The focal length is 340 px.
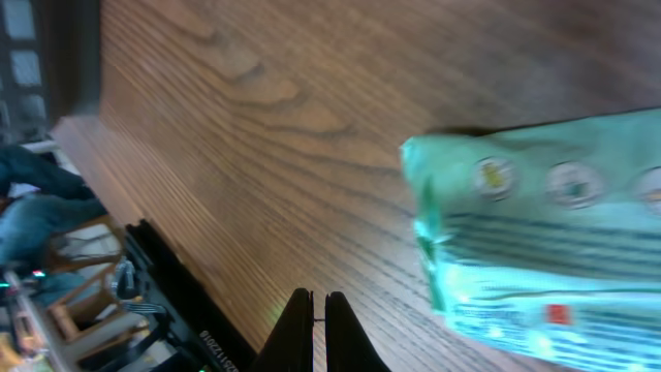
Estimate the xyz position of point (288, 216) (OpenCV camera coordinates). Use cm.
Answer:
(-2.2, 1.8, 19.3)

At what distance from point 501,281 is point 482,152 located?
1.51 inches

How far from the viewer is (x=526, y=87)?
10.6cm

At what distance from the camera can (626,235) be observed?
8.2 centimetres

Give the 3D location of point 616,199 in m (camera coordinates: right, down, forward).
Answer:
(0.072, 0.004, 0.083)

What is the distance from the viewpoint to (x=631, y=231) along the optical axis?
8.1 cm

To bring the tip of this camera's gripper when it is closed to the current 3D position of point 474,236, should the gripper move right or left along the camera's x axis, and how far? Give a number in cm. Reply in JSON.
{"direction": "right", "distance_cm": 4.4}

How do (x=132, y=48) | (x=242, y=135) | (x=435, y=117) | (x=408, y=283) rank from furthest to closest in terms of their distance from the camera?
(x=132, y=48) → (x=242, y=135) → (x=408, y=283) → (x=435, y=117)

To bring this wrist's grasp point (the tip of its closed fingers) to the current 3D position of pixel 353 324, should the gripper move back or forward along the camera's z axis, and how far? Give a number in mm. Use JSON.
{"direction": "back", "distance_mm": 24}

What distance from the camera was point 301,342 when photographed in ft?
0.210

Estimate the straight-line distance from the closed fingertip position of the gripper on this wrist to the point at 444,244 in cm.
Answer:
4.2

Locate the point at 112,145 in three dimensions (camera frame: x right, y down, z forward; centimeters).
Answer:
(-20.8, -3.8, 32.1)

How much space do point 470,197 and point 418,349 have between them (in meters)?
0.098

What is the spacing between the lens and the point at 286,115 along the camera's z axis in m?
0.173

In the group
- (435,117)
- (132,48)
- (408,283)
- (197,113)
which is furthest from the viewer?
(132,48)

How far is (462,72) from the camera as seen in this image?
117 millimetres

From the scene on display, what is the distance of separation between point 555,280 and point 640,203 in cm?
2.8

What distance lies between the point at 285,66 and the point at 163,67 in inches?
4.52

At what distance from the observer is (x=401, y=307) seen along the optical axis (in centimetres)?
16.2

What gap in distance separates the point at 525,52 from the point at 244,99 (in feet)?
0.452

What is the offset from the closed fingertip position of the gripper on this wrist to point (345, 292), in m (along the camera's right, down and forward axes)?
(0.010, 0.024, 0.088)

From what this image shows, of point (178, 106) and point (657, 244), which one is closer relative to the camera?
point (657, 244)

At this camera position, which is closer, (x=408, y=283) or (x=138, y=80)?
(x=408, y=283)

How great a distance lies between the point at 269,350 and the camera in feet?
0.201

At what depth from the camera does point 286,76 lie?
0.165m

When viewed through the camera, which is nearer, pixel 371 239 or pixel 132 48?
pixel 371 239

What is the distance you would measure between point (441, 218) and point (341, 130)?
67 millimetres
